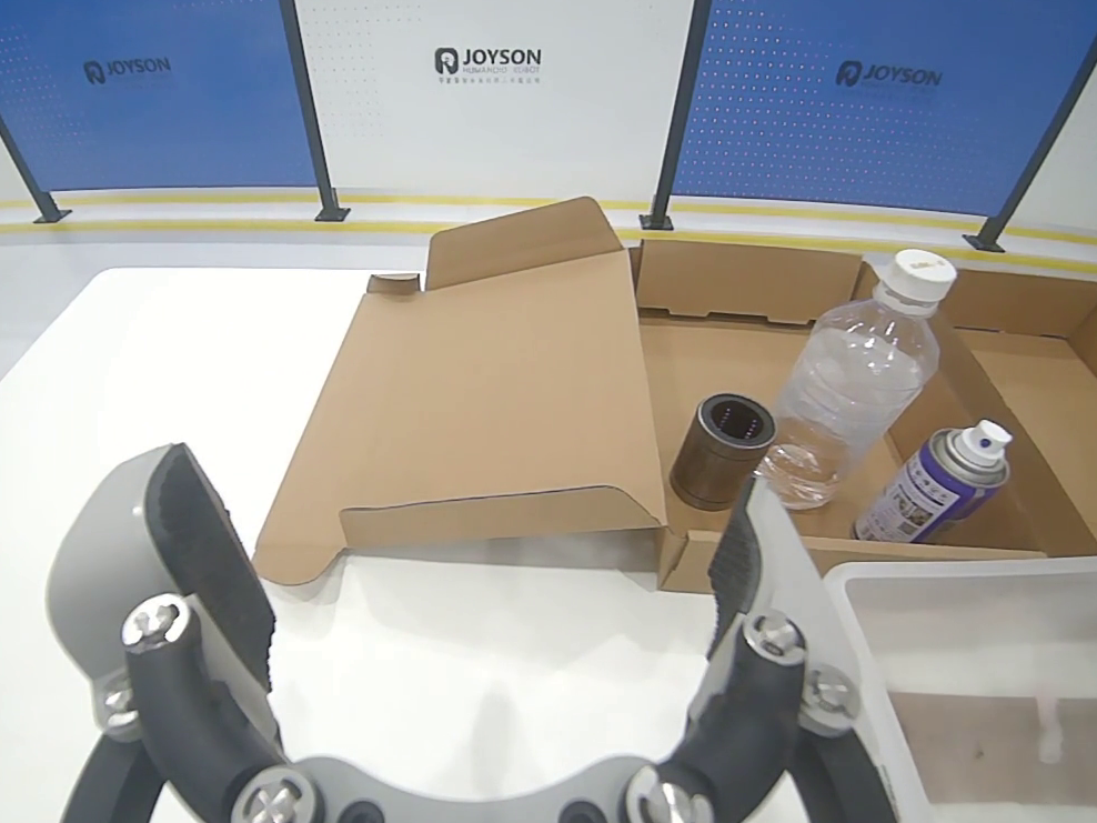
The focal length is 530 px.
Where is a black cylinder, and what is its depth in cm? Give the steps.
Pixel: (720, 449)
Edges: (698, 509), (745, 398)
Size in pixels = sqrt((745 - 698)^2 + (509 - 398)^2) = 121 px
True size: about 8.3 cm
Distance from the camera = focal length * true size / size in pixels = 530 * 8.3 / 121 = 36.4 cm
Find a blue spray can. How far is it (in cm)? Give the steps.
Pixel: (931, 484)
Edges: (907, 460), (965, 517)
Size in pixels = sqrt((965 - 907)^2 + (517 - 460)^2) = 81 px
True size: about 4.4 cm
Distance from the camera = focal length * true size / size in pixels = 530 * 4.4 / 81 = 28.8 cm
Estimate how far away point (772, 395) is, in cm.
45.1
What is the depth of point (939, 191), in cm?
212.8
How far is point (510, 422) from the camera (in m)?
0.385
